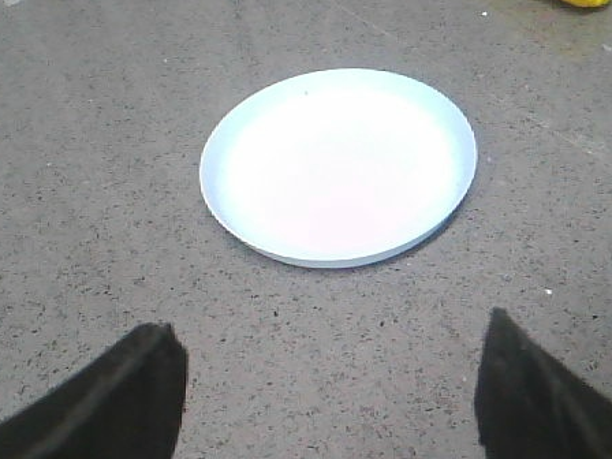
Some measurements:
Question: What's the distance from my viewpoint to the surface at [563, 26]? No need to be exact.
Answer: I'd say 54 centimetres.

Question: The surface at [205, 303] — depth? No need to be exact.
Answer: Roughly 40 centimetres.

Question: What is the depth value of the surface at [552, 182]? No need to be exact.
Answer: 43 centimetres or so.

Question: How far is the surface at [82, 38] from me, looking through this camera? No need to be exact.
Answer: The depth is 62 centimetres.

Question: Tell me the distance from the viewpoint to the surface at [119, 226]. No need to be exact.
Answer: I'd say 45 centimetres.

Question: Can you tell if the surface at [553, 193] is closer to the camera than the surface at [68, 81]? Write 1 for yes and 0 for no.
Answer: 1

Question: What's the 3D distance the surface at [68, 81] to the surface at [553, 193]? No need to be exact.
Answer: I get 40 centimetres.

